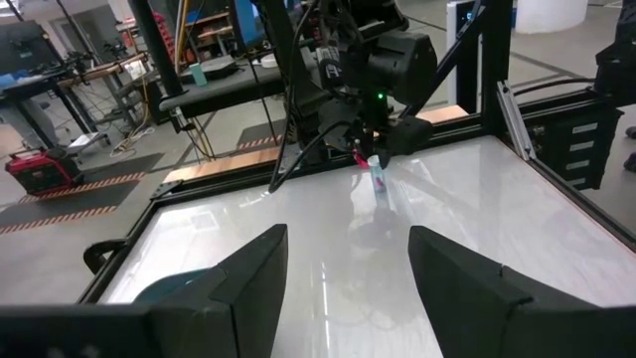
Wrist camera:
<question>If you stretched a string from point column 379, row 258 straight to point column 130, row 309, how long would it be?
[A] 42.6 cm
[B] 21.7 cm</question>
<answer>A</answer>
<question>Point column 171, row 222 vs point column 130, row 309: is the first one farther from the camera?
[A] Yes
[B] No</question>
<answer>A</answer>
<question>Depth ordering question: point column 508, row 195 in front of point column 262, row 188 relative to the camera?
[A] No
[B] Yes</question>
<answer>B</answer>
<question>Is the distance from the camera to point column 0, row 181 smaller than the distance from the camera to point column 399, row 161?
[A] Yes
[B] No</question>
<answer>B</answer>
